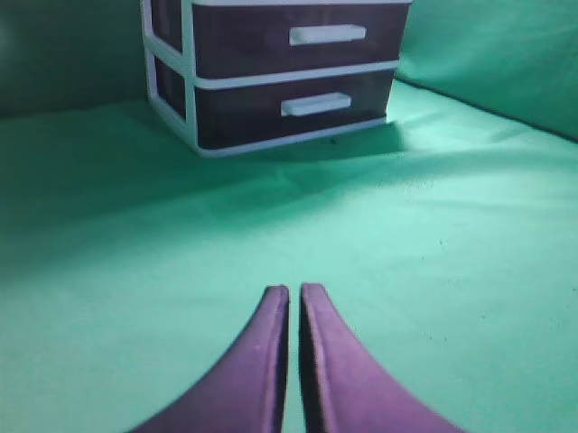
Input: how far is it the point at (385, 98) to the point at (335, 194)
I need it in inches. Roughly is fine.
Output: 10 inches
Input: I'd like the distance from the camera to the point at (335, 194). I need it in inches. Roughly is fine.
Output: 21 inches
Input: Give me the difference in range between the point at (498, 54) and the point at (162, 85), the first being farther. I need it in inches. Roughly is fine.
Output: 4 inches
